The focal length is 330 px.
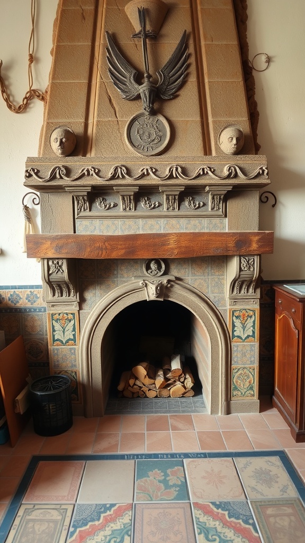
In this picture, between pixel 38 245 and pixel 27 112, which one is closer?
pixel 38 245

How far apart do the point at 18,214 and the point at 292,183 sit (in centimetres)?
233

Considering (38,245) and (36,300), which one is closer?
(38,245)

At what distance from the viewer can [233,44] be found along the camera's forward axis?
255cm

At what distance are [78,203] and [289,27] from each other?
2265 mm

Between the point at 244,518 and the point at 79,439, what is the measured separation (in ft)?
4.02

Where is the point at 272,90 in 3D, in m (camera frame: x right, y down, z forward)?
(0.99, -1.50, 2.76)

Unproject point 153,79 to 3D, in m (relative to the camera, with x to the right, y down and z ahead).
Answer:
(0.01, -1.44, 2.50)

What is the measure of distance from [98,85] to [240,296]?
193 cm

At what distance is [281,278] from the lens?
2.88 meters

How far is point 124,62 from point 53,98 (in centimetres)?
59

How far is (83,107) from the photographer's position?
2486 millimetres

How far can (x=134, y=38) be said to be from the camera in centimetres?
252

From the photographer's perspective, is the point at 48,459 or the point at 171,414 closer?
the point at 48,459

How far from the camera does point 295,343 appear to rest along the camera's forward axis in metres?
2.36

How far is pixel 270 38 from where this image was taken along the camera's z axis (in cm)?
274

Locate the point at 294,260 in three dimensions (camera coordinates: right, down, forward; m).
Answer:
(1.22, -0.09, 2.86)

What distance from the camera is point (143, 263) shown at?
2.60 metres

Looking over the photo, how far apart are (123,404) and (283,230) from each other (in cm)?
203

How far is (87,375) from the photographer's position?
2.66 meters

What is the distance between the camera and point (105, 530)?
172cm
